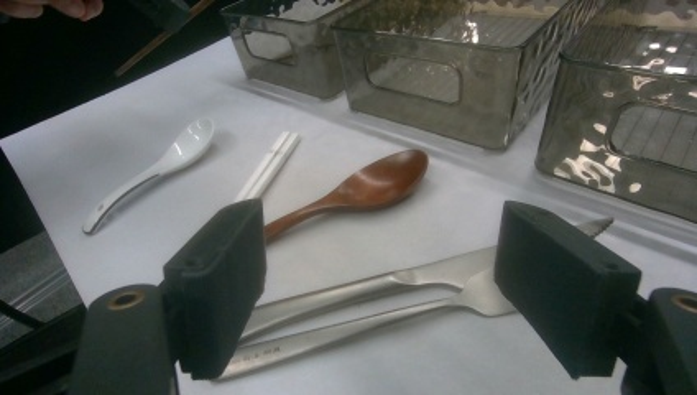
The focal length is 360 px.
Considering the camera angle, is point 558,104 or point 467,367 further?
point 558,104

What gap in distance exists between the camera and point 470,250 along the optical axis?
20.2 centimetres

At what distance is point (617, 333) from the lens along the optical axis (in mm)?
66

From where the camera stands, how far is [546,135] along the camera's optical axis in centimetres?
21.3

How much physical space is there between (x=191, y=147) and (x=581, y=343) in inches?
12.51

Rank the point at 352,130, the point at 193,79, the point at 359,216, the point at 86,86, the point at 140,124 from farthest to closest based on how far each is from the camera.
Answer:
the point at 86,86, the point at 193,79, the point at 140,124, the point at 352,130, the point at 359,216

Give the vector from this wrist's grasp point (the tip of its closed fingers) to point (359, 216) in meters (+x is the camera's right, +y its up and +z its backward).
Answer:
(-0.001, -0.006, -0.124)

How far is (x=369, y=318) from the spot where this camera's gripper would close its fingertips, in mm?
87

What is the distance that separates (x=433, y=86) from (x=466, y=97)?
2.6 centimetres

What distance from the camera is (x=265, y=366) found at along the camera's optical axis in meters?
0.174

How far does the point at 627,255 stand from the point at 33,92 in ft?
3.893

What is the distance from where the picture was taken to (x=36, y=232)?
4.061 feet

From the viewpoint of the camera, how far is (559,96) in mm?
192

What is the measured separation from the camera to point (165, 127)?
0.377m

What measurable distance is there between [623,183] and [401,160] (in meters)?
0.125

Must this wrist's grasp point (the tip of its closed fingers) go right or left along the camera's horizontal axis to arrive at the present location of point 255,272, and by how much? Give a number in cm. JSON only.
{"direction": "left", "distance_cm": 3.2}

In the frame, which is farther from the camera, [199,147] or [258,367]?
[199,147]

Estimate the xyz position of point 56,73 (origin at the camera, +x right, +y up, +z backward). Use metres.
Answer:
(-0.726, 0.310, -0.884)

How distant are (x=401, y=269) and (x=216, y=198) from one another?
15.8 centimetres

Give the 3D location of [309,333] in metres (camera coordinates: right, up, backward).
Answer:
(-0.019, -0.068, -0.179)

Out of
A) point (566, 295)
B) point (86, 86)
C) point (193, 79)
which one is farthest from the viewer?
point (86, 86)

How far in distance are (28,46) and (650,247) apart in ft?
3.854

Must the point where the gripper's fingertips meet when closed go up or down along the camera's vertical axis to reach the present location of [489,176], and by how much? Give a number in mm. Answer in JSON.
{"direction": "up", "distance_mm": 21}

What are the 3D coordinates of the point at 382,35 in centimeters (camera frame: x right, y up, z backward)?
(2.4, 11.6, -25.5)

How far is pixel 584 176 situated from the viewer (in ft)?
0.687

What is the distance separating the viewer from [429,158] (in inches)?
10.42
